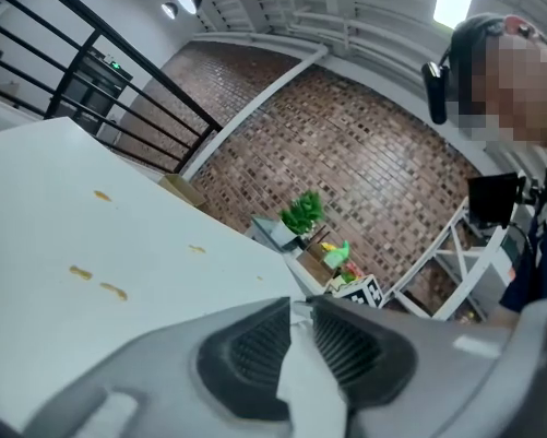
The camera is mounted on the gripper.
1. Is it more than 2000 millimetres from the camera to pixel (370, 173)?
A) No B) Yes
A)
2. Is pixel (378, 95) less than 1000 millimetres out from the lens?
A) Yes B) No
B)
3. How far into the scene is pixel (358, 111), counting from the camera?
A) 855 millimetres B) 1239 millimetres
B)
